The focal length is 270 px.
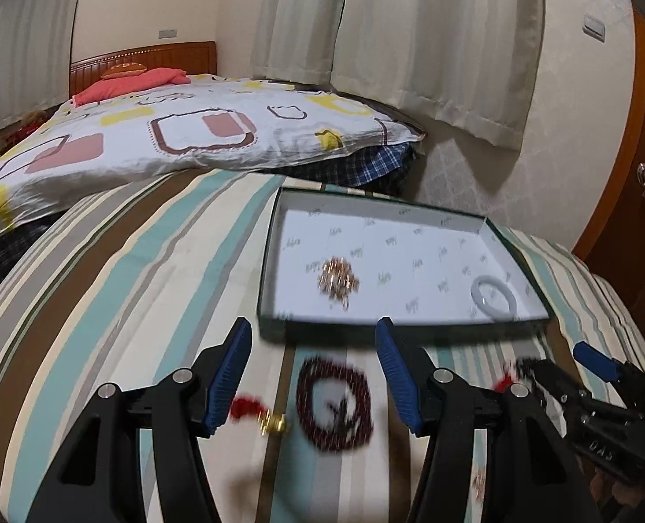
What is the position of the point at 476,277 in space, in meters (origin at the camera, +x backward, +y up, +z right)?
(-0.296, -0.021, 0.190)

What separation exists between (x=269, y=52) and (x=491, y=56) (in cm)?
125.0

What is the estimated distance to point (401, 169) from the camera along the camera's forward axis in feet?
3.34

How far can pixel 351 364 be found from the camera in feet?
0.66

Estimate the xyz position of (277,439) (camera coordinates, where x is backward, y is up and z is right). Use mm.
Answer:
(-148, -116, -28)

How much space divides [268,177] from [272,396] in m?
0.39

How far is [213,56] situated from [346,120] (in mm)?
2089

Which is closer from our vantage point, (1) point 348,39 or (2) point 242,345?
(2) point 242,345

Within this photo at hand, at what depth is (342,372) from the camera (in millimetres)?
193

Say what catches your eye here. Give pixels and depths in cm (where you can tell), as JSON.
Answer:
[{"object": "wooden headboard", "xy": [147, 58], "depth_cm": 142.6}, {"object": "striped cover", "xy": [107, 307], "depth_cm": 19.1}, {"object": "red pillow", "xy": [138, 82], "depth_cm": 123.0}, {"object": "coiled dark red bead string", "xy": [335, 406]}, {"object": "shallow rectangular box", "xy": [270, 276]}, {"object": "smooth pale bangle", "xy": [493, 298]}]

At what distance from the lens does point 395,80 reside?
79.9 centimetres

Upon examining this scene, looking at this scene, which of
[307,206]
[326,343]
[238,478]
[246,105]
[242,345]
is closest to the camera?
[242,345]

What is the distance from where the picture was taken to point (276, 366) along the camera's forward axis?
0.624ft

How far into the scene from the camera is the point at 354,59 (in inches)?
36.24

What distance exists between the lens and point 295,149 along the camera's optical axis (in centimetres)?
63.8

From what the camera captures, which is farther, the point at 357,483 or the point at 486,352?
the point at 486,352

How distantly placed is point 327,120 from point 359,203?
0.52m

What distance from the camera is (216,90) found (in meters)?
1.01
